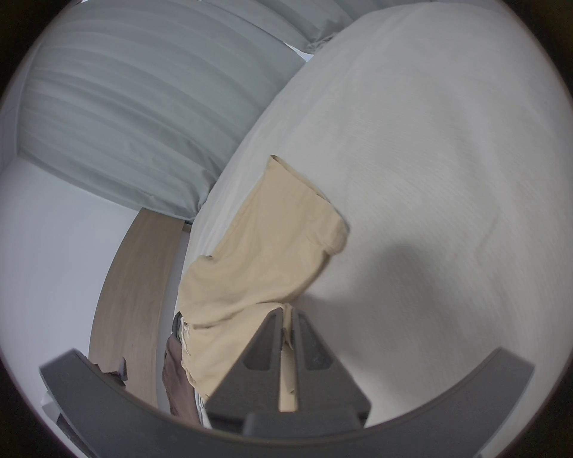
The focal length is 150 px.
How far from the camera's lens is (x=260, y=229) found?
0.21 m

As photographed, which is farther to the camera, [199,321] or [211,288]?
[211,288]

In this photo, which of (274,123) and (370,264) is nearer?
(370,264)

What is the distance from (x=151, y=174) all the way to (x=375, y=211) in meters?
1.33

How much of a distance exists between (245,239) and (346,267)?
6.92 inches

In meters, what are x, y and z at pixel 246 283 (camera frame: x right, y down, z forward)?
(-0.051, 0.069, 0.187)

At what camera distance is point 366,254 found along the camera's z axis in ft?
0.34

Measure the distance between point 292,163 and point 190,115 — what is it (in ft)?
3.01

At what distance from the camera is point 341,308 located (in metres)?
0.10

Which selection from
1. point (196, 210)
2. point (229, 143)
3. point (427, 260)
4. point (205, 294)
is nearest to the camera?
point (427, 260)

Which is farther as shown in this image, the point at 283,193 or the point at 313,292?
the point at 283,193

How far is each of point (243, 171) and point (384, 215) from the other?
466mm

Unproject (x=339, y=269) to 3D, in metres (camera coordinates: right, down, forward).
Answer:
(0.042, 0.032, 0.117)

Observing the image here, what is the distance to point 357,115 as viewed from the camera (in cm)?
15.8

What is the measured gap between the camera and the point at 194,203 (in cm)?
111.2

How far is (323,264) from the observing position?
12.9 centimetres

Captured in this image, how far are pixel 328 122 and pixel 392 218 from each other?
189 millimetres

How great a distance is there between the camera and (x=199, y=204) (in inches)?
44.45

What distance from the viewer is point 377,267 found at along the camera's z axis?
0.09 meters

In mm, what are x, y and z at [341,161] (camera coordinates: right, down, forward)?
(61, -74, 155)

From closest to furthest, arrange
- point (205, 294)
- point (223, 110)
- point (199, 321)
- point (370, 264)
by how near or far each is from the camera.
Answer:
point (370, 264), point (199, 321), point (205, 294), point (223, 110)

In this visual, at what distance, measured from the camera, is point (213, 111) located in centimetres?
70.7

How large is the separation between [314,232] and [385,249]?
0.177ft
